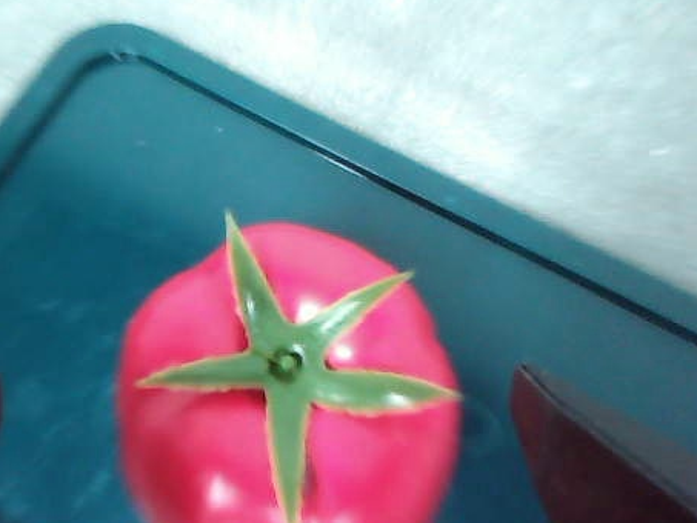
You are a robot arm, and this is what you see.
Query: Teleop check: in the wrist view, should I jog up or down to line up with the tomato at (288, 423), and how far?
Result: down: 0.009 m
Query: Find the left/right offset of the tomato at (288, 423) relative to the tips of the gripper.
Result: right: 0.005 m
